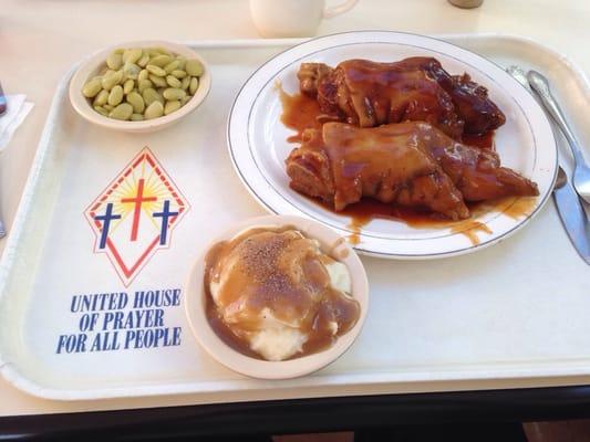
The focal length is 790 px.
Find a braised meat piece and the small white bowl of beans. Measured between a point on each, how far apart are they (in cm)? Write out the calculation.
Braised meat piece: at (399, 168), depth ~ 59.4 cm
Small white bowl of beans: at (140, 85), depth ~ 64.5 cm
Gap in the image plane ~ 21.7 cm
Depth gap = 64.5 - 59.4 = 5.1 cm
Straight-line distance = sqrt(gap in the image plane**2 + depth gap**2) = sqrt(21.7**2 + 5.1**2) = 22.3 cm
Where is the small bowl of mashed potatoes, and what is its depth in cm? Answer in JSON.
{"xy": [276, 297], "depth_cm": 49.1}
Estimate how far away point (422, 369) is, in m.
0.523
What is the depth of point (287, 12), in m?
0.736
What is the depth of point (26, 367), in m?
0.517
